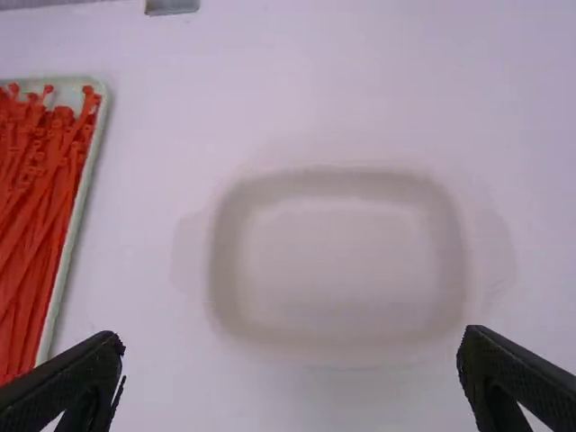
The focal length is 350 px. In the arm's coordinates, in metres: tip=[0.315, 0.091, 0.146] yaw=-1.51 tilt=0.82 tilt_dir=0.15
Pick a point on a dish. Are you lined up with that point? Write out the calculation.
Dish: pixel (338, 175)
Going straight down, the gripper lands at: (315, 351)
Gap right in the picture ≈ 0.022 m
Gap up in the picture ≈ 0.129 m
Picture right, in the arm's axes = (cos(yaw), sin(yaw)) = (cos(-1.51), sin(-1.51)) = (0.061, -0.998)
Picture up, in the arm's axes = (-sin(yaw), cos(yaw)) = (0.998, 0.061)
Move = gap right * picture right + gap up * picture up = 0.022 * (0.061, -0.998) + 0.129 * (0.998, 0.061) = (0.130, -0.014) m
New position = tip + move = (0.315, 0.091) + (0.130, -0.014) = (0.445, 0.077) m
Distance to move = sqrt(0.130^2 + (-0.014)^2) = 0.131 m
Lined up (within 0.02 m)? 0.131 >= 0.02, so no
